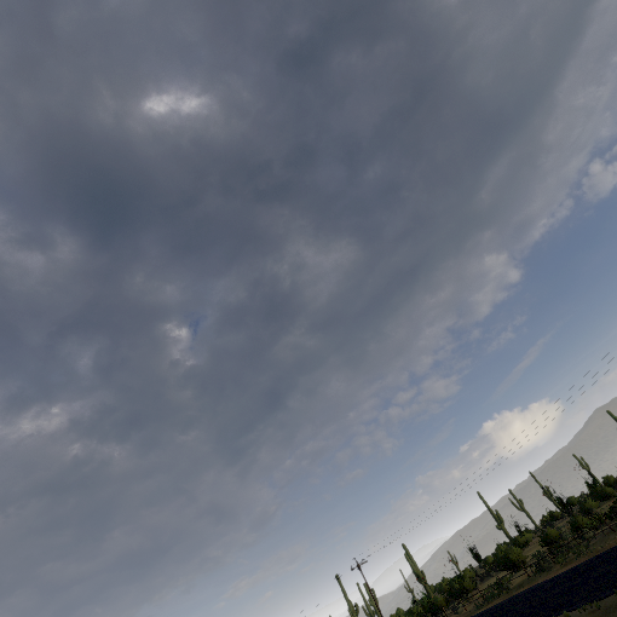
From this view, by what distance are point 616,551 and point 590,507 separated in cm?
2315

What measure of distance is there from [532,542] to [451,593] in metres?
17.1

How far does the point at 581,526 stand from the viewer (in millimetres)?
31351

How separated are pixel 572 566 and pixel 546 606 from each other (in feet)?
23.1

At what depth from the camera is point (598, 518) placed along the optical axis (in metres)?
30.1

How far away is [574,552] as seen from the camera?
25154 millimetres

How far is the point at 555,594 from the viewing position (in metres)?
19.0

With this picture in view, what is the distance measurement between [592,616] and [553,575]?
527 inches

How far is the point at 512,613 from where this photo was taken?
68.2ft

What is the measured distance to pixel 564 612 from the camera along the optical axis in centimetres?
1477

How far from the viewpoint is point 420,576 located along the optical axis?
55.6 m

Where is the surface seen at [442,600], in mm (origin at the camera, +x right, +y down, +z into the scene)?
(14262, 31088, 39968)

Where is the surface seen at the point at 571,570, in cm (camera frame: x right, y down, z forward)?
(1548, 1543, 2197)

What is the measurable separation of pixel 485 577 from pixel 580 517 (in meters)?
21.4

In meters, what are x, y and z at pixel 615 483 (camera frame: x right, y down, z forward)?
(41.65, 23.85, 50.87)

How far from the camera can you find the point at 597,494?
142 ft

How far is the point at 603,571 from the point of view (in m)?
17.6
